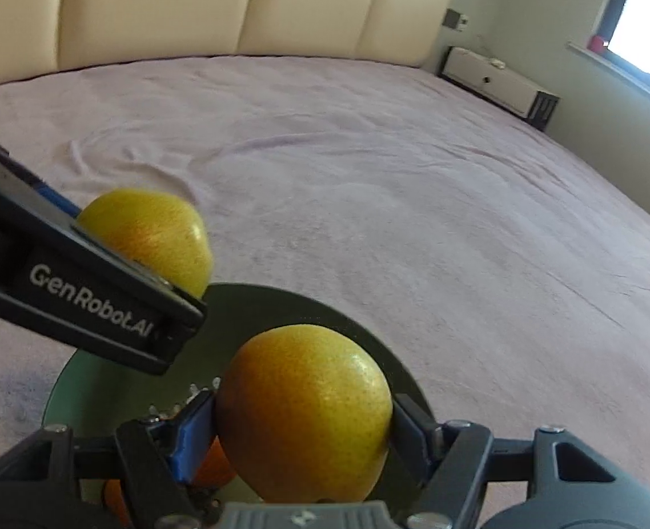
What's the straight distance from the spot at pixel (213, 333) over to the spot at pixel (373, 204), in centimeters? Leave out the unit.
34.0

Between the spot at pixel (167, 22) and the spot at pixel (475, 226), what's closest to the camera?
spot at pixel (475, 226)

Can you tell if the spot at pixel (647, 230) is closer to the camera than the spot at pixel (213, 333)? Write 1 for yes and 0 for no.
0

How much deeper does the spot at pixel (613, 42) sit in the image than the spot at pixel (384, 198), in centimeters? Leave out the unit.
103.9

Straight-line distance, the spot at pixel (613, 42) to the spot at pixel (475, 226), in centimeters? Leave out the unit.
196.8

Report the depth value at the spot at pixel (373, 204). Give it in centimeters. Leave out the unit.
54.5

